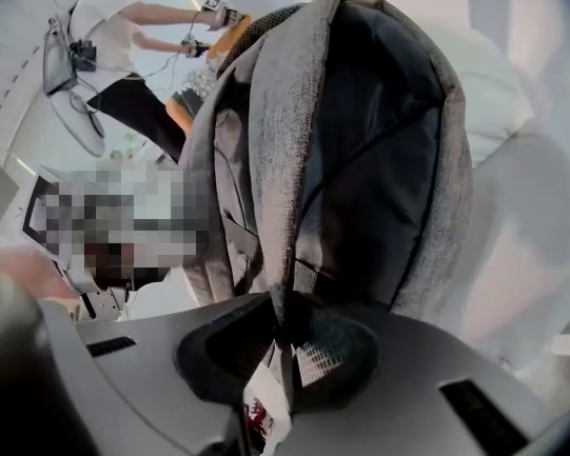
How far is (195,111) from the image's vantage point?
38.7cm

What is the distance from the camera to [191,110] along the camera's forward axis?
15.02 inches

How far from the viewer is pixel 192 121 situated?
1.345 feet

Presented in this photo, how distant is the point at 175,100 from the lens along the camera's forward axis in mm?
353
